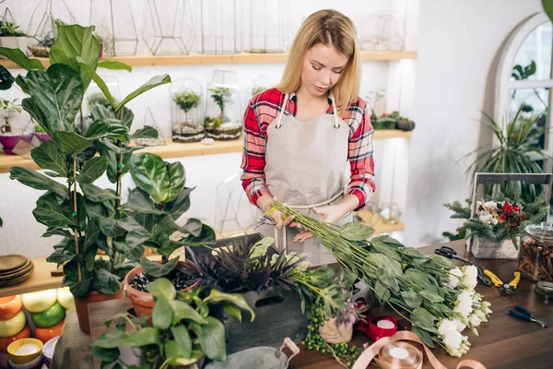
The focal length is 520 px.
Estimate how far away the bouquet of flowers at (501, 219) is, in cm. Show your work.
Edge pixels: (450, 216), (547, 213)
Real size ≈ 36.7 cm
Size in pixels = sqrt((547 - 450)^2 + (216 - 213)^2) = 97 px
Distance = focal length * real size / size in pixels = 520 * 36.7 / 97 = 196.7 cm
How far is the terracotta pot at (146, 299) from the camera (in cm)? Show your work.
Edge pixels: (132, 315), (197, 271)
Real size ≈ 19.2 cm
Size in pixels = sqrt((197 - 132)^2 + (315 - 271)^2) = 78 px
Distance = focal length * real size / size in pixels = 520 * 19.2 / 78 = 128.0 cm
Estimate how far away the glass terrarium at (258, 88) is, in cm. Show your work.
Edge pixels: (244, 96), (271, 78)
Real size ≈ 19.7 cm
Size in pixels = sqrt((271 - 244)^2 + (96 - 78)^2) = 32 px
Distance = focal length * real size / size in pixels = 520 * 19.7 / 32 = 320.1 cm
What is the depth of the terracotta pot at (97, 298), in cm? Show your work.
Edge pixels: (74, 297), (122, 297)
Real size ≈ 17.5 cm
Size in pixels = 122 - 74 = 48 px
Distance = focal length * real size / size in pixels = 520 * 17.5 / 48 = 189.6 cm
